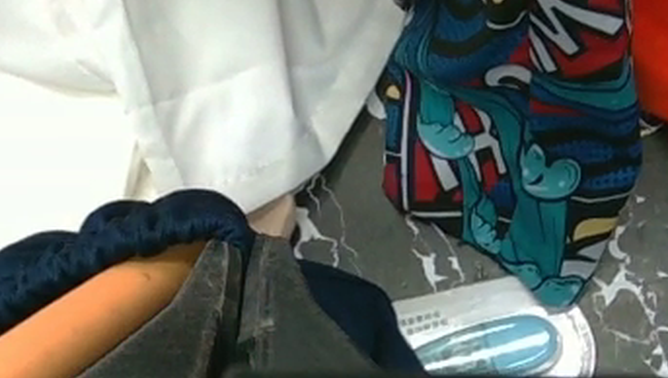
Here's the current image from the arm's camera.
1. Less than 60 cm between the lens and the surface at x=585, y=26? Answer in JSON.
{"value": true}
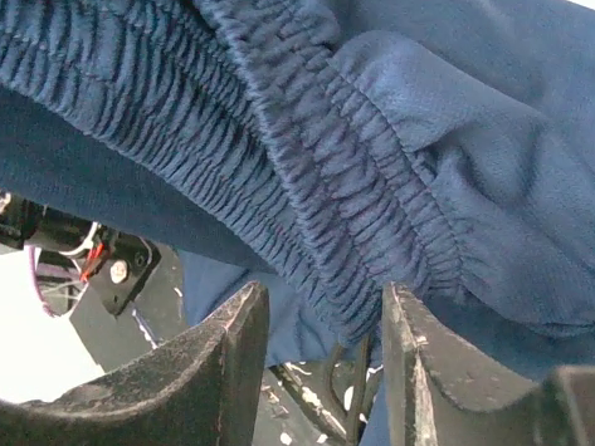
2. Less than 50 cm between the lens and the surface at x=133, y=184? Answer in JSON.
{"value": true}
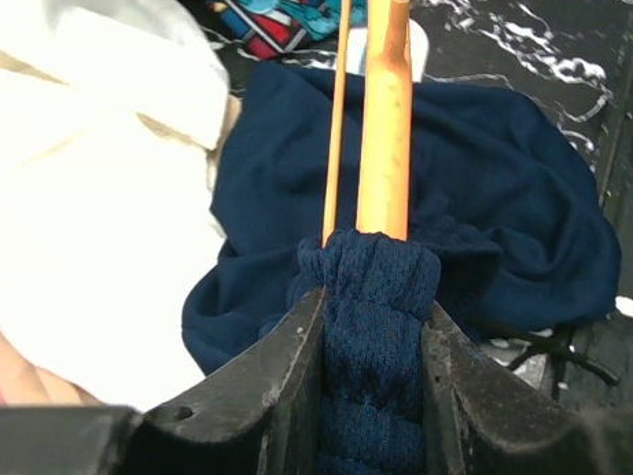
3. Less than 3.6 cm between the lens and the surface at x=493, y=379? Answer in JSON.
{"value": false}
